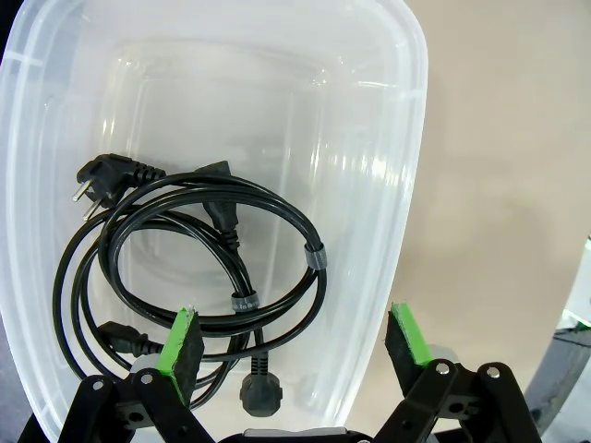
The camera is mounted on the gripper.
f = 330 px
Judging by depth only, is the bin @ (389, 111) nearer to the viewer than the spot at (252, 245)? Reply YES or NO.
YES.
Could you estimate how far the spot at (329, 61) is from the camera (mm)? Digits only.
225
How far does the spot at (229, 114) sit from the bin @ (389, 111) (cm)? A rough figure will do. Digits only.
13
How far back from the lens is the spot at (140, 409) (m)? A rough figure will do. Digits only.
0.09
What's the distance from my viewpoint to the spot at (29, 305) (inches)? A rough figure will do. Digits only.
6
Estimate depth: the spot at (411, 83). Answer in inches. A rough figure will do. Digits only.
6
